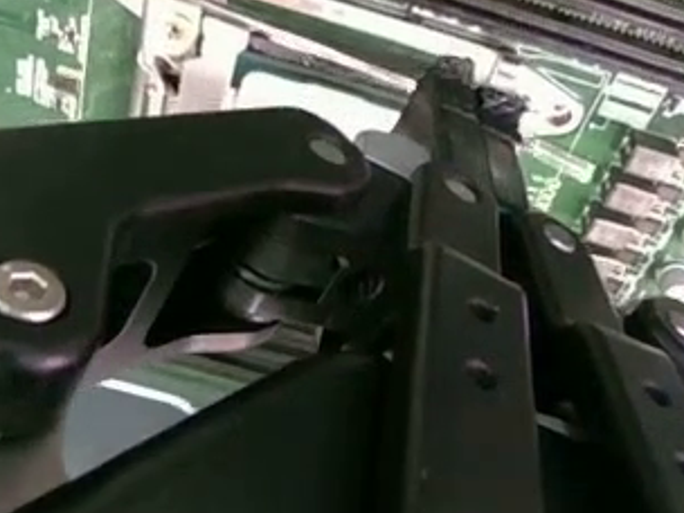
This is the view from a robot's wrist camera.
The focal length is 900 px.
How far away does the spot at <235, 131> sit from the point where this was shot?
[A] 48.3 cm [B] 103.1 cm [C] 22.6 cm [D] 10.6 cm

D

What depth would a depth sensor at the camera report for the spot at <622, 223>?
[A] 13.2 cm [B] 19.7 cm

B

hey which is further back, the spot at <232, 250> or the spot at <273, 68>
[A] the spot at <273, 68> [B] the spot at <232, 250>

A

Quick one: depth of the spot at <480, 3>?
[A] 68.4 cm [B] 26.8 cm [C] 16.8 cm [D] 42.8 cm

C

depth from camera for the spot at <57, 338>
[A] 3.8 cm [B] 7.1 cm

B

